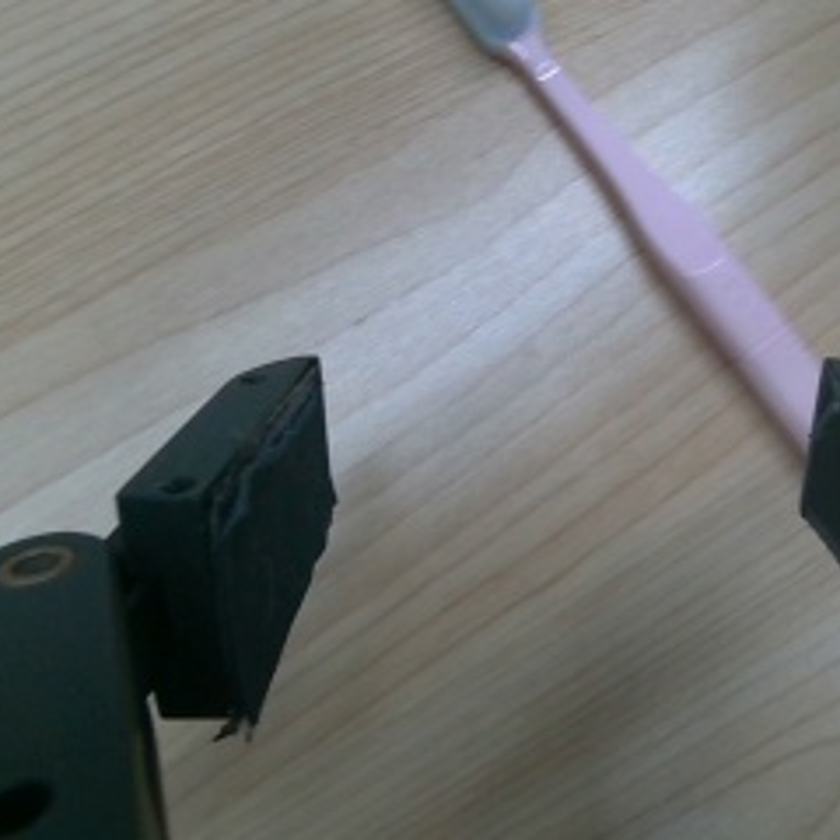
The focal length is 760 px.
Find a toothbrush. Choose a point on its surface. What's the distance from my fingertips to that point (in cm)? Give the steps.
Where the fingertips would meet: at (589, 433), depth ~ 11.2 cm
Toothbrush: at (691, 246), depth ~ 14.7 cm
Forward = object depth - fingertip depth = 14.7 - 11.2 = 3.5 cm
Right of the fingertips ~ 2.3 cm
Down from the fingertips ~ -3.6 cm
Distance = sqrt(forward**2 + right**2 + down**2) = sqrt(3.5**2 + 2.3**2 + (-3.6)**2) = 5.5 cm
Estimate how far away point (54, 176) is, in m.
0.136
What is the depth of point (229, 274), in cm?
13.7
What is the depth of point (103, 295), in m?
0.134
